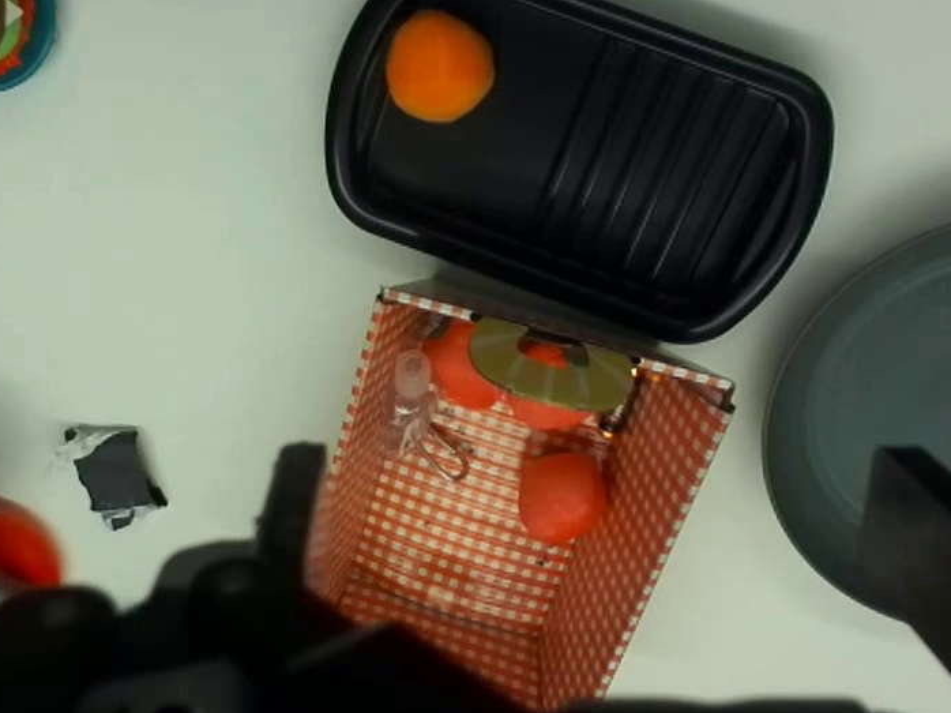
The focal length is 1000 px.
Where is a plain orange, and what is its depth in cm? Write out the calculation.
Location: (439, 66)
Opposite edges: (440, 11), (440, 123)
Size in the image = 123 - 11 = 112 px
Real size ~ 5.5 cm
Depth = focal length * real size / size in the image = 1000 * 5.5 / 112 = 49.1 cm
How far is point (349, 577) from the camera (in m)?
0.654
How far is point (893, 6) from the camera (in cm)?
49.2
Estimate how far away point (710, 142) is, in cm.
52.4
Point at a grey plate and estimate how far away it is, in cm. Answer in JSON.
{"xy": [887, 361], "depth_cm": 55.3}
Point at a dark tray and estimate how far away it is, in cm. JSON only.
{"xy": [654, 169], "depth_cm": 53.5}
